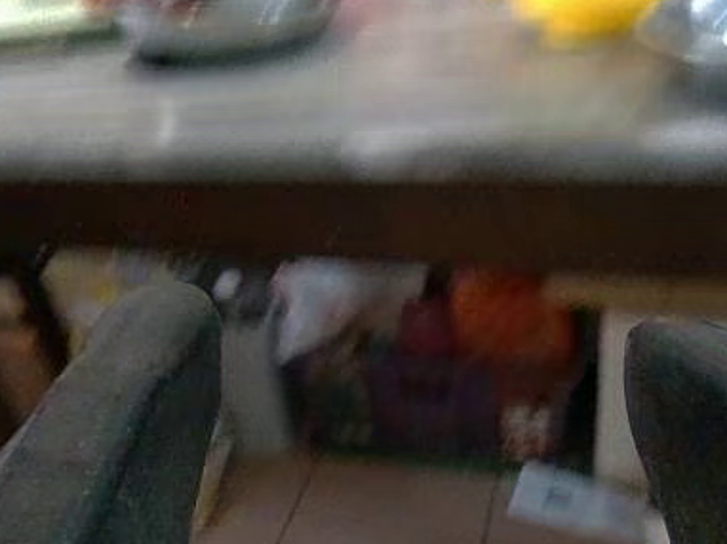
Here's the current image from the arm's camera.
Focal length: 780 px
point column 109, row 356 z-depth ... 79 millimeters.
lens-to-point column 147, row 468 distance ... 71 millimeters.
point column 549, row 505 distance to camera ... 1041 millimeters.
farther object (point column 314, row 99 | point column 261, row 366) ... Point column 261, row 366.
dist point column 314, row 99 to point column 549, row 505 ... 757 millimeters.
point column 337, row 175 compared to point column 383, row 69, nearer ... Point column 337, row 175.
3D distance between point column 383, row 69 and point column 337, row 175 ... 141 millimeters.
